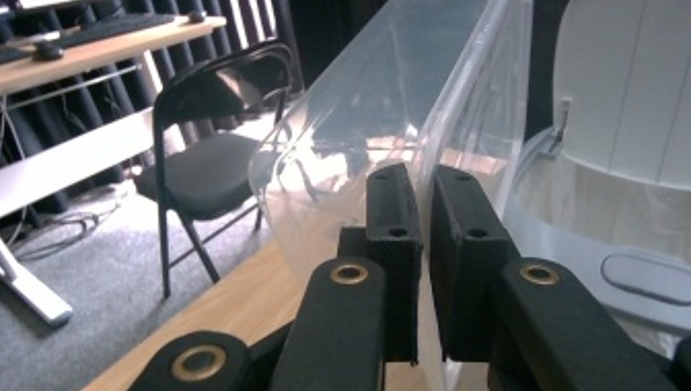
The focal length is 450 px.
- So how far away from us is the surface at (609, 87) in this picture? Use cm.
- approximately 30.2cm
- Of the surface at (661, 163) and the surface at (5, 97), which one is farther from the camera?
- the surface at (5, 97)
- Which is at a greater distance from the camera, the surface at (397, 291) or the surface at (64, 217)?
- the surface at (64, 217)
- Along the viewing direction, how far away is the surface at (515, 317)? Use cm.
- approximately 6.6cm
- How far apart are the surface at (5, 97) and the surface at (515, 317) in real space, point to point? Use cm.
- approximately 205.7cm
- Range to the surface at (194, 215)? Use cm.
- approximately 115.3cm
